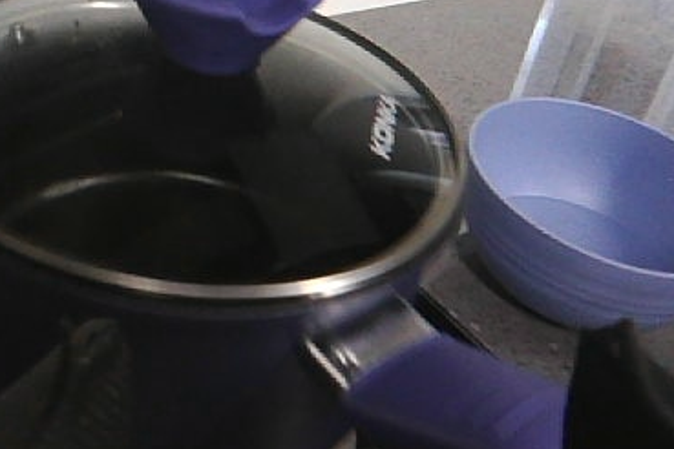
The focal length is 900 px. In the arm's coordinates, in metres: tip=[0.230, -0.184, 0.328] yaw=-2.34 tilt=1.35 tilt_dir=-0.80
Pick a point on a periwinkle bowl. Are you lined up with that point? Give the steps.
Periwinkle bowl: pixel (605, 223)
Where the gripper would land if it went straight down: below the image
Offset right in the image ≈ 0.186 m
Offset up in the image ≈ 0.323 m
Image right, in the arm's axes = (cos(yaw), sin(yaw)) = (cos(-2.34), sin(-2.34)) = (-0.696, -0.718)
Image up, in the arm's axes = (-sin(yaw), cos(yaw)) = (0.718, -0.696)
Move = offset right × image right + offset up × image up = 0.186 × (-0.696, -0.718) + 0.323 × (0.718, -0.696) = (0.102, -0.358) m
New position = tip + move = (0.230, -0.184) + (0.102, -0.358) = (0.332, -0.542) m
Length of the move = √(0.102² + (-0.358)²) = 0.372 m
Lined up (within 0.02 m)? 0.372 ≥ 0.02, so no
